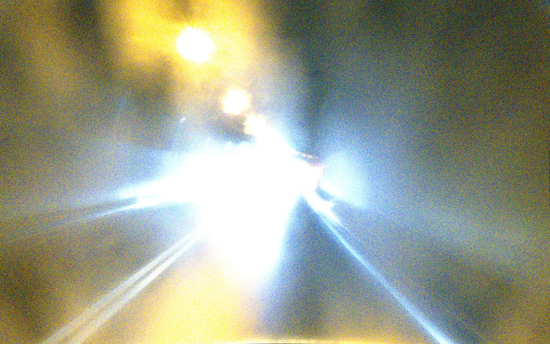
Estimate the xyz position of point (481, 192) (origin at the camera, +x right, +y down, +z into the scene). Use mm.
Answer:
(3264, 353, 7493)

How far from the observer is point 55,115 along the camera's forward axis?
1466 cm

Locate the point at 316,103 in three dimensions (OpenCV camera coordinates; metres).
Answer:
(2.05, -3.42, 25.29)

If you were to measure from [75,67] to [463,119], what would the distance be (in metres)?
11.9

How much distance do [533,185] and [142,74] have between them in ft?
48.1

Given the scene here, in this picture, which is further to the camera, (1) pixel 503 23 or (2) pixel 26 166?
(2) pixel 26 166

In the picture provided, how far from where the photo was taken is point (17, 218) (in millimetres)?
12269

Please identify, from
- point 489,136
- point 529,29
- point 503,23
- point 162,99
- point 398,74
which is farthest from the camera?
point 162,99

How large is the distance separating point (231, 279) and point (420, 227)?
529 cm

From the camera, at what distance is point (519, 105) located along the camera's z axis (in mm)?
6352

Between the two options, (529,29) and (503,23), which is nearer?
(529,29)

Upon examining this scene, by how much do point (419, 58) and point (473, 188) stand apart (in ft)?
10.8

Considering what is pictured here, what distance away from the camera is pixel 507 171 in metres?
6.63

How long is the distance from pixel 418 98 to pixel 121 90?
12.9m

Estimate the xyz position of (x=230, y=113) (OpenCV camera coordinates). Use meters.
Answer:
(-3.33, -3.60, 31.18)

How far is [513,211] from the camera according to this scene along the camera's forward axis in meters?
6.46

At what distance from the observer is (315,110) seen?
1120 inches

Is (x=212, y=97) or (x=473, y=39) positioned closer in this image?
(x=473, y=39)

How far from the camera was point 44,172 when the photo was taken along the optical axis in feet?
46.1

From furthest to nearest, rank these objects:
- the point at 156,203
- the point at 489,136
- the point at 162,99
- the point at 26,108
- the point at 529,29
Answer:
the point at 162,99 > the point at 156,203 > the point at 26,108 > the point at 489,136 > the point at 529,29

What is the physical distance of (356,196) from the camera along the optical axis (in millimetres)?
19239

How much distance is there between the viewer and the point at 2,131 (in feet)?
39.9

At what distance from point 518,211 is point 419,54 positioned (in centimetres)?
466
